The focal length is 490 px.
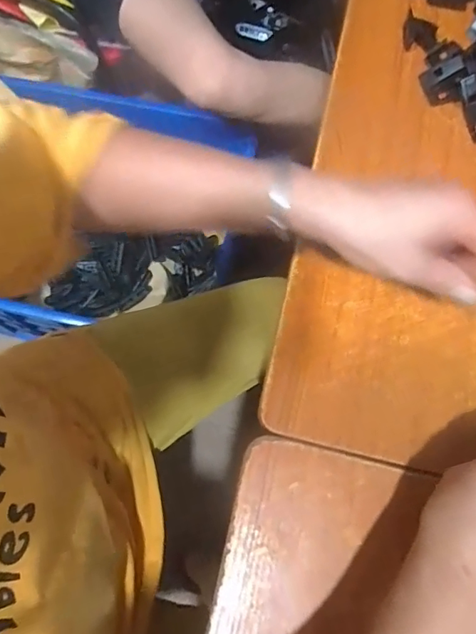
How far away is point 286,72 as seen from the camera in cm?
67.6

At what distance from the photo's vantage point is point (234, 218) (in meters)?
0.33

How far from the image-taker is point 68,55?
2.633 feet

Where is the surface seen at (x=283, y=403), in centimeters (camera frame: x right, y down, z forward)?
(3.6, 6.8, 39.9)

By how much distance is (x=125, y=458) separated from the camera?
1.699ft

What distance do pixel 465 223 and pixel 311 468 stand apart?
0.21 metres

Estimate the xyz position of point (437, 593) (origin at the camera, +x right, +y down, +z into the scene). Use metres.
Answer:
(0.109, 0.152, 0.281)

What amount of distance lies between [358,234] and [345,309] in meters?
0.12

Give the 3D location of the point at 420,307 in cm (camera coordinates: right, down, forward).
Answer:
(15.3, -1.0, 42.0)

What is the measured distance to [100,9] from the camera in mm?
764

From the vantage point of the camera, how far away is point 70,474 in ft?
1.21

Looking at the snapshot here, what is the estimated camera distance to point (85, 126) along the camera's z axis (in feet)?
1.07

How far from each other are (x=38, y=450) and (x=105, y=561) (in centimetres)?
12.7

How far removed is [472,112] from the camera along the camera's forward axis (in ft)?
1.54

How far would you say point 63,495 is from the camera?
346mm

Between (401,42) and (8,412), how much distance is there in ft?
1.66

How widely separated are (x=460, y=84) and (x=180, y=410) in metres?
0.43

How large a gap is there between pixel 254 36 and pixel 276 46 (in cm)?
4.7
